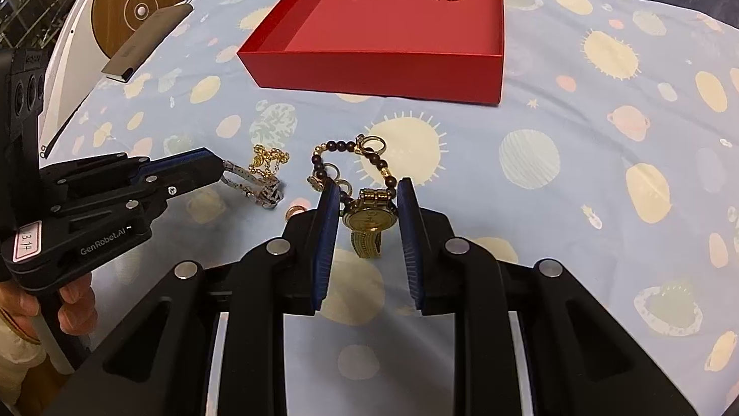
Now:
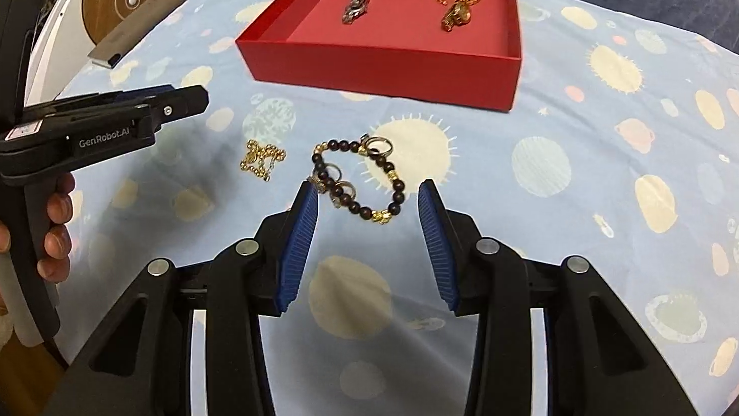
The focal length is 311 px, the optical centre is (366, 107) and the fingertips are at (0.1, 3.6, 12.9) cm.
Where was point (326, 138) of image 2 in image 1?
[324, 139]
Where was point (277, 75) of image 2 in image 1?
[279, 82]
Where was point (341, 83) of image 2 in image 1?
[338, 85]
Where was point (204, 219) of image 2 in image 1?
[218, 220]
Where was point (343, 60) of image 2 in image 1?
[336, 65]
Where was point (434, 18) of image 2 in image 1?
[427, 14]
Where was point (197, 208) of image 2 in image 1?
[212, 210]
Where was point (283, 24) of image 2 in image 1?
[283, 31]
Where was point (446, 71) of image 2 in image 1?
[432, 71]
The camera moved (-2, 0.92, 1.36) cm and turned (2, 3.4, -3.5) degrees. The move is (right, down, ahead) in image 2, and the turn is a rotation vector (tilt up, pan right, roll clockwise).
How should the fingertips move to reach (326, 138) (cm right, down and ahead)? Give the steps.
Same point in image 1: (324, 139)
Lens distortion: small
Without the rotation = (324, 139) rotated by (-2, -3.4, 3.5) degrees = (303, 147)
Parallax in x = 303 − 326 = -23 px
Pixels from centre = 303 − 366 = -63 px
Depth = (focal length × move right − pixels from centre × move ahead) ÷ parallax = (311 × (-2) − (-63) × 1.36) ÷ (-23) = (-622 − (-85.68)) ÷ (-23) = -536.32 ÷ (-23) = 23.3 cm
Right of the camera = (x − centre x) × depth ÷ focal length = (326 − 366) × 23.3 ÷ 311 = -3.0 cm
Down from the camera = (y − centre y) × depth ÷ focal length = (138 − 107) × 23.3 ÷ 311 = 2.3 cm
From the fingertips = (right, down, depth) − fingertips = (-3.0, 2.3, 23.3) − (0.1, 3.6, 12.9) = (-3.1, -1.3, 10.4) cm
Would closing now pinch that exact spot? no
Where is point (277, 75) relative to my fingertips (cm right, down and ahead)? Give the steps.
Same point in image 1: (279, 82)
Lens distortion: small
Without the rotation = (279, 82) rotated by (-2, -3.4, 3.5) degrees = (260, 87)
Parallax in x = 260 − 277 = -17 px
Pixels from centre = 260 − 366 = -106 px
Depth = (focal length × move right − pixels from centre × move ahead) ÷ parallax = (311 × (-2) − (-106) × 1.36) ÷ (-17) = (-622 − (-144.16)) ÷ (-17) = -477.84 ÷ (-17) = 28.1 cm
Right of the camera ≈ -8.3 cm
Down from the camera ≈ -2.9 cm
From the fingertips = (right, down, depth) − fingertips = (-8.3, -2.9, 28.1) − (0.1, 3.6, 12.9) = (-8.4, -6.5, 15.2) cm
Would closing now pinch that exact spot? no
